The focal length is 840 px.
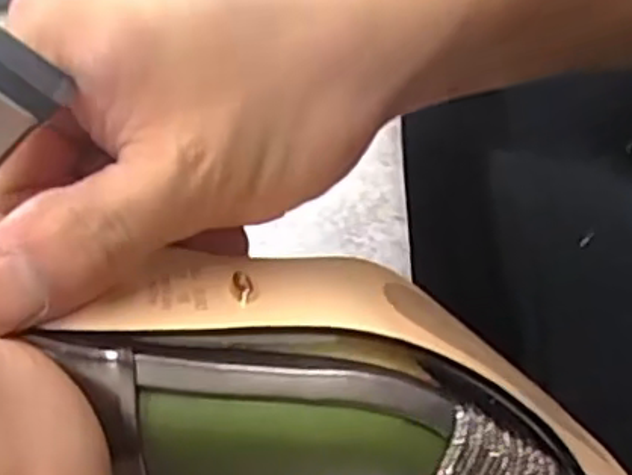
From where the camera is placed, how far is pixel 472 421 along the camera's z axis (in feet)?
0.64

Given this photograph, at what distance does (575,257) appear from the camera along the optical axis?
49.9 centimetres

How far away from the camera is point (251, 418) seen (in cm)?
19.0

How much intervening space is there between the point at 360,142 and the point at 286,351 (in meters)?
0.06

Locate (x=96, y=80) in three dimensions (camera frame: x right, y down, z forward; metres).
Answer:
(-0.050, -0.035, 0.187)

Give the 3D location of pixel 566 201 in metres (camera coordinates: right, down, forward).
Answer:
(0.148, -0.021, 0.530)

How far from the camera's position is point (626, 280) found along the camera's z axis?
0.49 meters

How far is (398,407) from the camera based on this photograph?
19.2 centimetres

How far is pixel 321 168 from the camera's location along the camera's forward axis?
0.673 ft

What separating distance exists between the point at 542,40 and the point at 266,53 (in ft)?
0.31

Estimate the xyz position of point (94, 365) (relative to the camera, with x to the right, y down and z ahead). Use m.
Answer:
(-0.049, 0.028, 0.182)

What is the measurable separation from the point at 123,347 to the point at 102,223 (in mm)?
29

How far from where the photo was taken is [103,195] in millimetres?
178

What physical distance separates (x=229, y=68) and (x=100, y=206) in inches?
1.69

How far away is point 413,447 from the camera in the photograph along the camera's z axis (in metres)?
0.20

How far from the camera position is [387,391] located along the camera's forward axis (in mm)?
192
